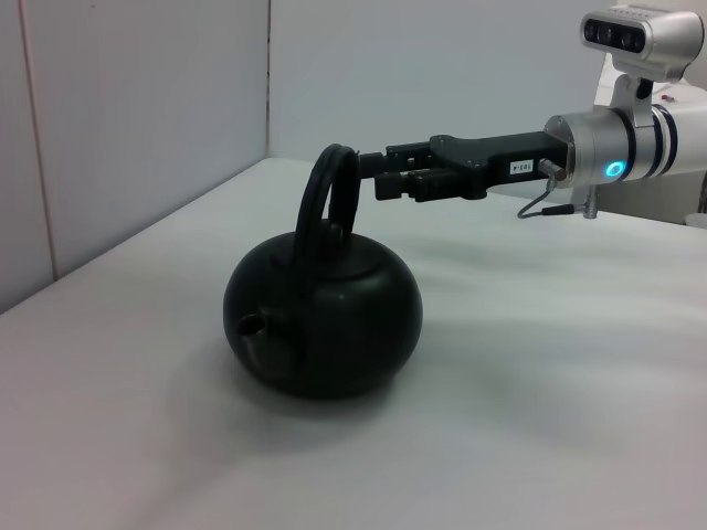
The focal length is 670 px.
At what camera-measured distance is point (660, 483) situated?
0.386 metres

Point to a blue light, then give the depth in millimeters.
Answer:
(615, 169), 458 millimeters

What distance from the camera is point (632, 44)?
0.419 m

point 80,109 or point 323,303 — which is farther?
point 80,109

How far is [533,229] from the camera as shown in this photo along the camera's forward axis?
71.9cm

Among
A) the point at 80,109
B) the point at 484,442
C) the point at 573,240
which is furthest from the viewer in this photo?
the point at 573,240

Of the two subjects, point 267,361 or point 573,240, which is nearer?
point 267,361

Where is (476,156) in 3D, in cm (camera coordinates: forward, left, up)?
(45.1, -8.7, 7.5)

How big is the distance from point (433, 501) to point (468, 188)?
20.2 centimetres

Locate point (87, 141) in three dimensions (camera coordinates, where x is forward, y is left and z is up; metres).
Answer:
(0.550, 0.209, 0.102)

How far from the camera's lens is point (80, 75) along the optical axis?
0.527m

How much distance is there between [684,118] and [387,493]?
1.032ft

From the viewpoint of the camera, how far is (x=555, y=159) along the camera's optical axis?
456 mm

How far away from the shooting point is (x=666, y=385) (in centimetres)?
47.2

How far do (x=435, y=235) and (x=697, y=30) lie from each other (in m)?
0.325

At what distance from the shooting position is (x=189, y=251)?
0.614m

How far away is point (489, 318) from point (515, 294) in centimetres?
5.5

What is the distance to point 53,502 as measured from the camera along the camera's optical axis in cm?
34.4
